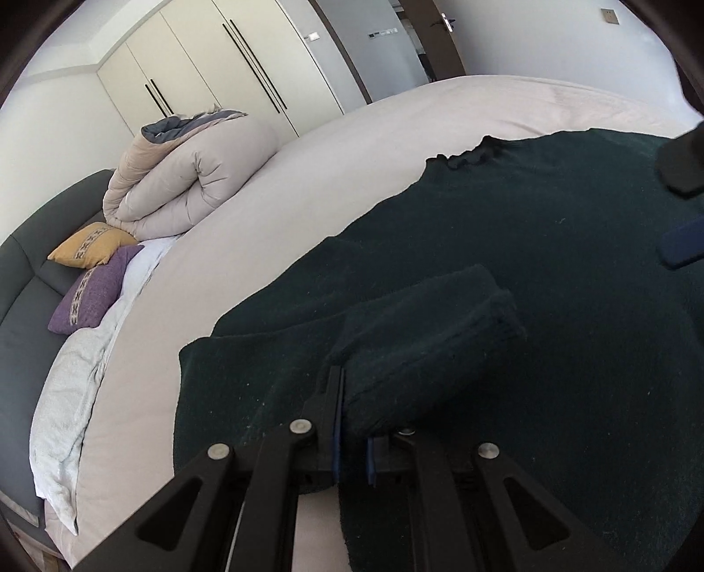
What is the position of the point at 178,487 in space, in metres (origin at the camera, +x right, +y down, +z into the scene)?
(-0.045, 0.047, 0.046)

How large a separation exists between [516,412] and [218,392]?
0.174 m

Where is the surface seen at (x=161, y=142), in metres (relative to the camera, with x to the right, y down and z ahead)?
(-0.610, -0.511, 0.583)

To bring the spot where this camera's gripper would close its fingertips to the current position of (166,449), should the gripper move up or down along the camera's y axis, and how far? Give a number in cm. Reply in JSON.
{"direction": "down", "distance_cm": 10.0}

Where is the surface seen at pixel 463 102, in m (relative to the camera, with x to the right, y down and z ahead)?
(0.236, -0.428, 0.425)

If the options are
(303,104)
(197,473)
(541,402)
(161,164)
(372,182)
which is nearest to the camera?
(197,473)

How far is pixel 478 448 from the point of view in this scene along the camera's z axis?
0.210ft

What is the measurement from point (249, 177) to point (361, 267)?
829 mm

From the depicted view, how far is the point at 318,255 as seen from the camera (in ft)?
0.708

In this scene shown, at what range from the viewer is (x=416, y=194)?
0.714ft

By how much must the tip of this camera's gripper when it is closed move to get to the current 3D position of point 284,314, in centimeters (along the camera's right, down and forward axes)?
(-4.9, -2.6, 5.9)

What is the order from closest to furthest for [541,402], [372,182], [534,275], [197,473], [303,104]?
1. [197,473]
2. [541,402]
3. [534,275]
4. [372,182]
5. [303,104]

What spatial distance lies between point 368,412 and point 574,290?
0.406 ft

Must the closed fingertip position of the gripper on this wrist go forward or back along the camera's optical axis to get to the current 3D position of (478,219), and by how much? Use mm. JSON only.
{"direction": "forward", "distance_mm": 37}

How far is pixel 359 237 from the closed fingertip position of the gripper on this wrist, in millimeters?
117

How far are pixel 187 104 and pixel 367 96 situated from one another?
1.438 metres

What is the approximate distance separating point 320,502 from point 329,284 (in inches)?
5.49

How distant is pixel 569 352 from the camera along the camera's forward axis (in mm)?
94

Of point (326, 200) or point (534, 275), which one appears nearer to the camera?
point (534, 275)

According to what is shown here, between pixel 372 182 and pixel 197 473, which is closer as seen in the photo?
pixel 197 473

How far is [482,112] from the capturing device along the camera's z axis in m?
0.337

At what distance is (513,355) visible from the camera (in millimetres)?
105

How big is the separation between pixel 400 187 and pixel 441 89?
2.349ft

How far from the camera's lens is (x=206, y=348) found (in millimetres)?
187

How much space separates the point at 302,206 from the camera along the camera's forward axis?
0.341 meters

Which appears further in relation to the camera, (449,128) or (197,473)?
(449,128)

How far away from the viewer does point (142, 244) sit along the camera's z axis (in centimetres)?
77.6
